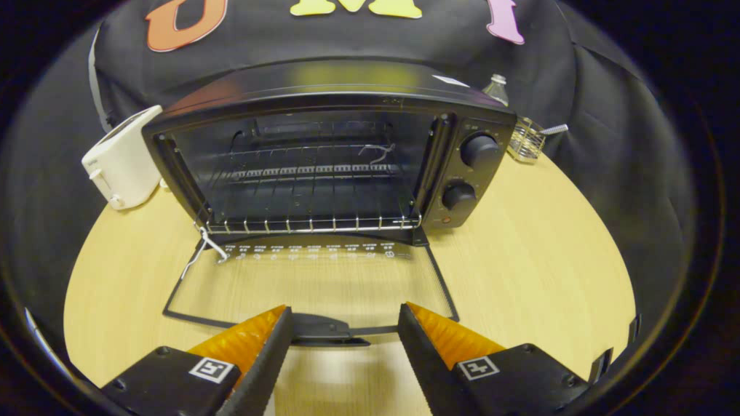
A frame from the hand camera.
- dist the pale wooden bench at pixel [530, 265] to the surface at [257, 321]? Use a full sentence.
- Measured point to point, the pale wooden bench at pixel [530, 265] and the surface at [257, 321] are 32.2 cm apart.
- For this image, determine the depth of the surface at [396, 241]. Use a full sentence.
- The photo places the surface at [396, 241] at a depth of 25.5 cm.
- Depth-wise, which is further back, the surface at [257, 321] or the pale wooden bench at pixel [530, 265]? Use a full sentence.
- Between the pale wooden bench at pixel [530, 265] and the surface at [257, 321], the one that lies farther from the camera is the pale wooden bench at pixel [530, 265].
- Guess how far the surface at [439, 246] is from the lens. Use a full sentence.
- From the viewpoint of this photo, the surface at [439, 246] is 27.3 cm away.
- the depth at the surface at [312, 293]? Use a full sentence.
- The z-distance from the camera to the surface at [312, 293] is 21.7 cm.
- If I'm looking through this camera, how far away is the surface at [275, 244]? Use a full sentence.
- The range from the camera to the surface at [275, 244] is 25.6 cm.
